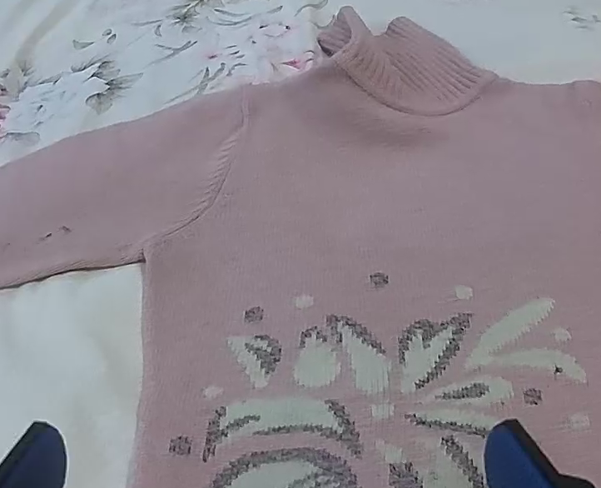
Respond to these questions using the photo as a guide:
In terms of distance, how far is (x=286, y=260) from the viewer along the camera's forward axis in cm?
35.0

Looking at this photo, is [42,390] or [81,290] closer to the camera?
[42,390]

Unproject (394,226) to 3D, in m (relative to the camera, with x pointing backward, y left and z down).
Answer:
(-0.364, -0.068, -0.013)

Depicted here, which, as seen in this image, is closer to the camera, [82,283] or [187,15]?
[82,283]

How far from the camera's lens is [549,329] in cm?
30.3

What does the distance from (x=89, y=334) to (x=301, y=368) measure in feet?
0.47

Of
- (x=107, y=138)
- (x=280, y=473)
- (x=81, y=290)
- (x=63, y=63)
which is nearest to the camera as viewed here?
(x=280, y=473)

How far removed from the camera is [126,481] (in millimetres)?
253

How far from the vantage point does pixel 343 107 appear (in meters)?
0.43

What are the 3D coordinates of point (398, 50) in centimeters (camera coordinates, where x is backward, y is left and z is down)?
(-51.2, -10.4, -20.6)

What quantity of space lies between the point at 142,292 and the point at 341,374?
0.15 metres

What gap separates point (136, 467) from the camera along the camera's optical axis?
257mm

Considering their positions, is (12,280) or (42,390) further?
(12,280)

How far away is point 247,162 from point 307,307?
143 millimetres

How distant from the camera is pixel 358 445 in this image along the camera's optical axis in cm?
26.0

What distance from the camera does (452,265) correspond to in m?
0.34

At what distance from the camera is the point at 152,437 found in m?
0.27

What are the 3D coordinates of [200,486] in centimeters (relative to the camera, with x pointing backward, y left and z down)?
(-24.9, 5.3, 12.9)

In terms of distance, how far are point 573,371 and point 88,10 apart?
70.0 centimetres

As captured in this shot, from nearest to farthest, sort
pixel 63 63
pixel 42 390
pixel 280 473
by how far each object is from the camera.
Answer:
pixel 280 473, pixel 42 390, pixel 63 63

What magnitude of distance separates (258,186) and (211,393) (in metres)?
0.17

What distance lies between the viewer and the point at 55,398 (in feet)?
0.95

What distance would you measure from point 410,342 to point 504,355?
2.39 inches
